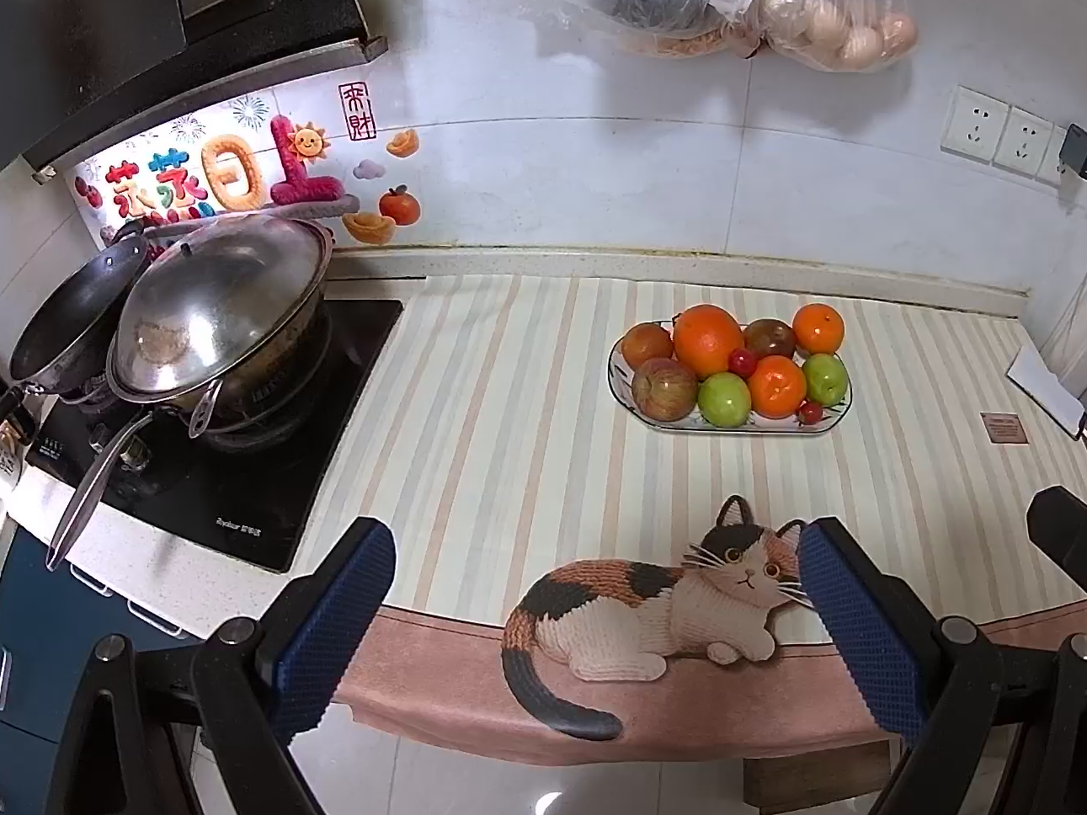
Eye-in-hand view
Prompt: Where, right or left, would the patterned oval plate seen at (839, 410) be in a left-right mirrored copy of the picture?
(a) right
(b) left
Response: b

Prompt: To drag the patterned oval plate seen at (839, 410) toward the middle of the image, which side of it do you hold, left or right?
(a) right
(b) left
Response: b

Prompt: Imagine a barrier running down the left edge of the frame. Which would be nearer to it sideways, the lidded wok seen at (221, 307) or the red apple seen at (664, 389)?
(a) the red apple
(b) the lidded wok
Response: b

